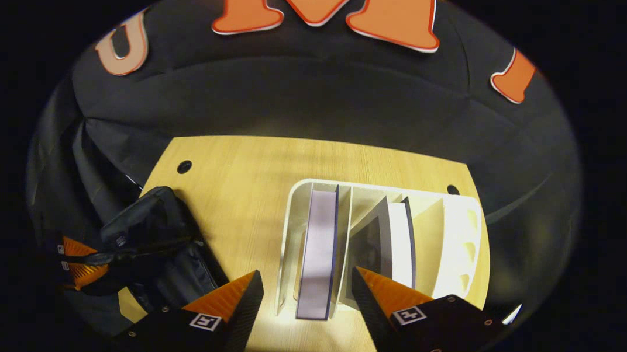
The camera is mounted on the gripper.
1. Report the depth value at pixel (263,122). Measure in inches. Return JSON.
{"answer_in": 18}
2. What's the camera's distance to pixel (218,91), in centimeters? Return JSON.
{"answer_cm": 34}
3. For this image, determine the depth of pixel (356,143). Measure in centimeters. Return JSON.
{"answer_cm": 53}
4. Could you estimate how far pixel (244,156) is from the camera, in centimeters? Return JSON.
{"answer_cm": 50}
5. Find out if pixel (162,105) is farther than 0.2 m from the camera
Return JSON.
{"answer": true}
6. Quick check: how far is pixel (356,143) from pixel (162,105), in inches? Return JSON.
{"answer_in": 23}
